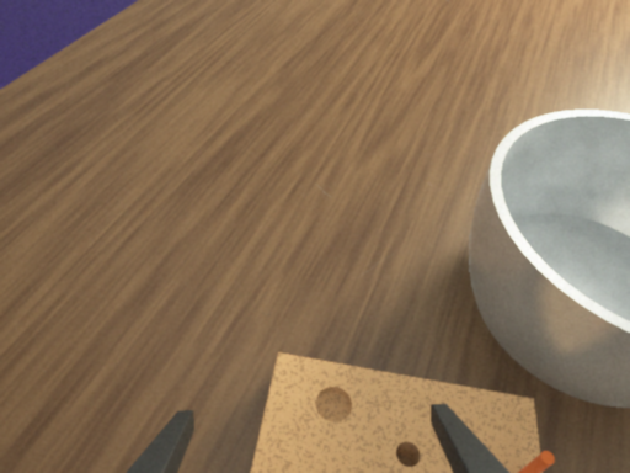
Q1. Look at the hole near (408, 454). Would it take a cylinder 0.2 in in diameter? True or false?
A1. True

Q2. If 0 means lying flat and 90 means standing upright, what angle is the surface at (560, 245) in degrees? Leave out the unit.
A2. 0

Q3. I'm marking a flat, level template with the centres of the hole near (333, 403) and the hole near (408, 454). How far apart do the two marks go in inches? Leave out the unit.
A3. 1.4

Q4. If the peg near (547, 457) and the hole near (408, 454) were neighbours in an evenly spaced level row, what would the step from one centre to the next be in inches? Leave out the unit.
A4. 1.8

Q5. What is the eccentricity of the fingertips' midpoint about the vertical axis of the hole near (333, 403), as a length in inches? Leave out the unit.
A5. 1.2

